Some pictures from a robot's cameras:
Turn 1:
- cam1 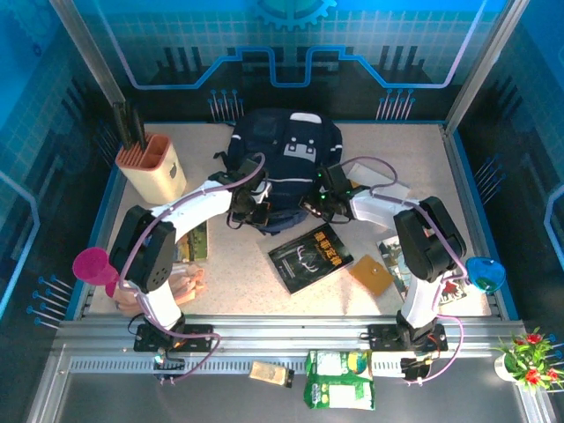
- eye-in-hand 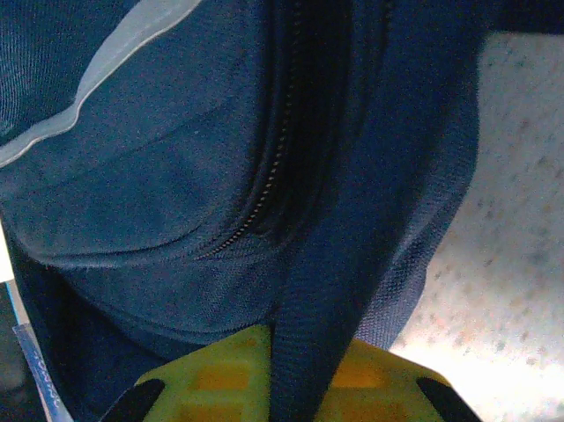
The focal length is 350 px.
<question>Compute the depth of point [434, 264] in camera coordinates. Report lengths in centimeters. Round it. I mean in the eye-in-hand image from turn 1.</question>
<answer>11</answer>
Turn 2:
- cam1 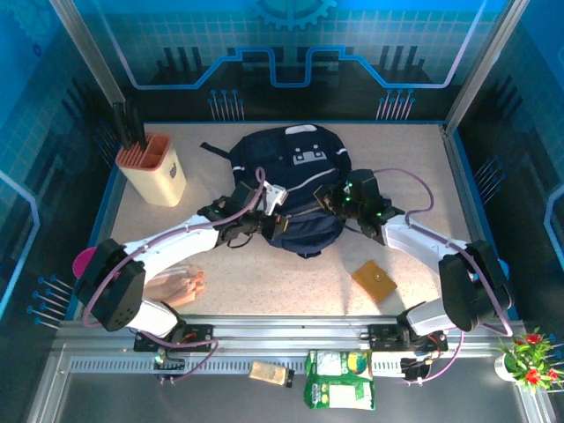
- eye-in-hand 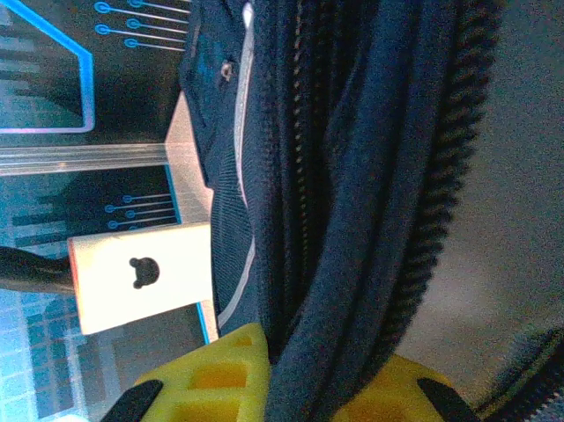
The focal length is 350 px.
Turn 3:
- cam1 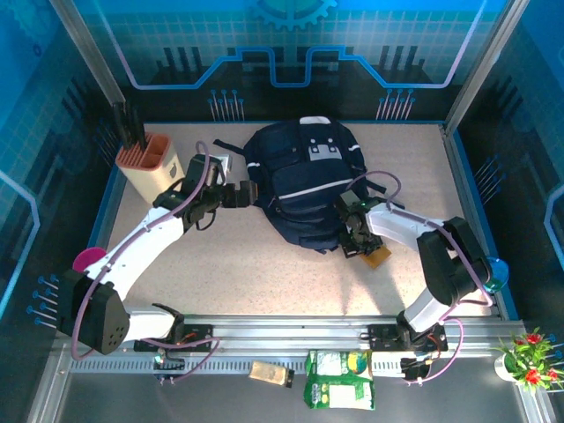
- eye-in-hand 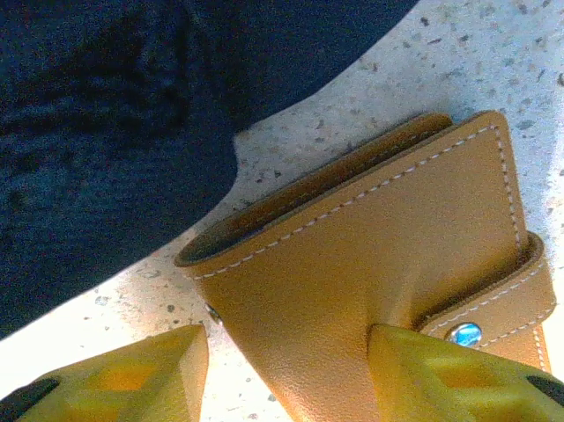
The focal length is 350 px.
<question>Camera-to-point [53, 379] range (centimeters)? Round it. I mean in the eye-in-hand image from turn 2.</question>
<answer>60</answer>
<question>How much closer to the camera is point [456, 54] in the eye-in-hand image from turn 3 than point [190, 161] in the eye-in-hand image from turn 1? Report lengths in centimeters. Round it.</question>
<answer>3</answer>
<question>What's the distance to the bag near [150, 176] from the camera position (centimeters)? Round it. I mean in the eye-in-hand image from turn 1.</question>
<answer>12</answer>
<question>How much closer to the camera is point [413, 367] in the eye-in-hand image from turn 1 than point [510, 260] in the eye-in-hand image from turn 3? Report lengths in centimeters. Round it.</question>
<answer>2</answer>
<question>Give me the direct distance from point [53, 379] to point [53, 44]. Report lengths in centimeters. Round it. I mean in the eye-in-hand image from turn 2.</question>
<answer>55</answer>
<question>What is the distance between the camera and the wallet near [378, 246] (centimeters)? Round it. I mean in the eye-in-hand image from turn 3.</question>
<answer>8</answer>
